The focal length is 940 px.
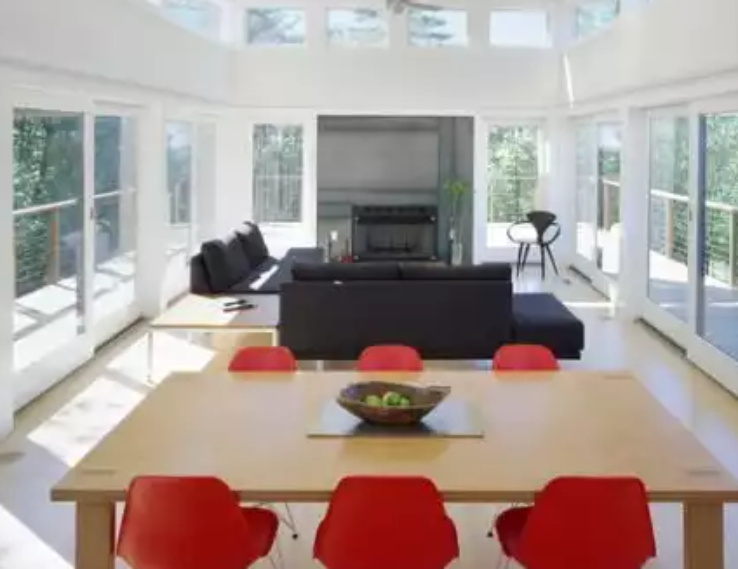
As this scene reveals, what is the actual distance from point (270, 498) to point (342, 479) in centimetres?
22

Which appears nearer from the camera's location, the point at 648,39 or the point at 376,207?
the point at 648,39

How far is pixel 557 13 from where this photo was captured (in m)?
12.6

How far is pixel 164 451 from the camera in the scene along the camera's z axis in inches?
123

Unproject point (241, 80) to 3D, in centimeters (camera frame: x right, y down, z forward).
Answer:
(-172, -274, 1264)

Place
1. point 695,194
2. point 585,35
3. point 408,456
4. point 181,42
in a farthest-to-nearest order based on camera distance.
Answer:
point 585,35
point 181,42
point 695,194
point 408,456

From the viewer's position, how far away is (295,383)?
3975 mm

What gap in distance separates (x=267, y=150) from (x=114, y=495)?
1057cm

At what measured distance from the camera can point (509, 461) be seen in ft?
9.83

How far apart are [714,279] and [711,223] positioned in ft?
1.42

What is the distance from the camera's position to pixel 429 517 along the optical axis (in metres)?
2.76

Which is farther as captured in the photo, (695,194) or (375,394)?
(695,194)

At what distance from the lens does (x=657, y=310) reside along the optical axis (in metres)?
8.84

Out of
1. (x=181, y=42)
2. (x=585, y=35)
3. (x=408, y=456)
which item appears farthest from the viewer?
(x=585, y=35)

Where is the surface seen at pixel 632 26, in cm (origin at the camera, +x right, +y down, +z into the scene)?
(252, -246, 889)

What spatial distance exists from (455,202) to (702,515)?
1067 cm

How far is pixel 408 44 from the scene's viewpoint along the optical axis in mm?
12729

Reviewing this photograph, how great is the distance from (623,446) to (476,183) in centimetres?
1023

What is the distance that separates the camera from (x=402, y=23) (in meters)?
12.7

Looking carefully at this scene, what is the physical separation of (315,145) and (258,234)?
2.97m

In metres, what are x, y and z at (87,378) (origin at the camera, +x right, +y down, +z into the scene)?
(-2.10, 0.70, 7.11)

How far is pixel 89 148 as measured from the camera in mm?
7519
